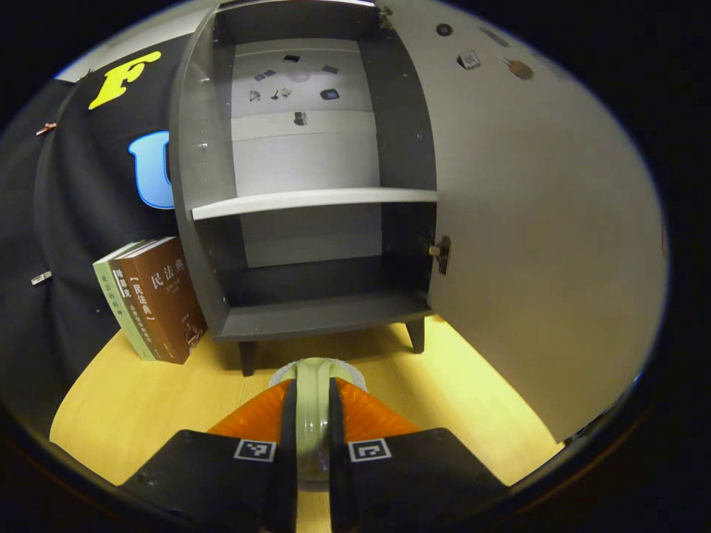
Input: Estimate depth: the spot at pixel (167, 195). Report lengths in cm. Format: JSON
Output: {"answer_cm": 50.1}
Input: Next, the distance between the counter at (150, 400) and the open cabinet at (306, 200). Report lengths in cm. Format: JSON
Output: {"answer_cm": 48.0}
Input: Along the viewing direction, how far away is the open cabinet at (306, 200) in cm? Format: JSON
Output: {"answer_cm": 26.6}
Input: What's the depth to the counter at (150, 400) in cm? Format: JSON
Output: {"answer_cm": 23.8}
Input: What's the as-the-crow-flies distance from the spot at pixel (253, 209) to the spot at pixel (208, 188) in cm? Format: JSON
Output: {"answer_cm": 13.4}
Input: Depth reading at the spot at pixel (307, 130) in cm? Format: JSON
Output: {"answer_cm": 47.3}
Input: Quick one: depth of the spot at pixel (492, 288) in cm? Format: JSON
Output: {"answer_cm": 23.7}
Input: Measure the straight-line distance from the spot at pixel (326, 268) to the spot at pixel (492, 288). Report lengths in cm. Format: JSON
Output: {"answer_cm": 36.1}
